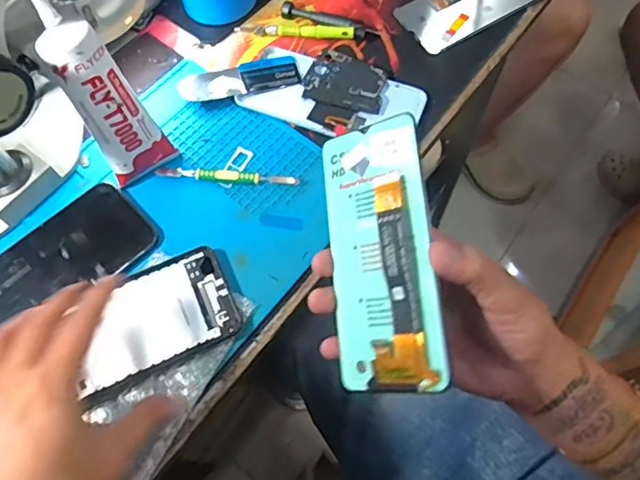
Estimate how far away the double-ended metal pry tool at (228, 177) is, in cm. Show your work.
Edges: (155, 172), (299, 180)
Real size across the line of sight ≈ 12.3 cm
Apparent size = √((299 − 155)² + (180 − 172)²) = 144 px
Focal length ≈ 540 px
Depth = focal length × real size / apparent size = 540 × 12.3 / 144 = 46.1 cm
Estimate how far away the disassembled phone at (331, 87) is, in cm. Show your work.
Edges: (263, 55), (423, 113)
Real size across the line of sight ≈ 15.9 cm
Apparent size = √((423 − 263)² + (113 − 55)²) = 170 px
Depth = focal length × real size / apparent size = 540 × 15.9 / 170 = 50.5 cm
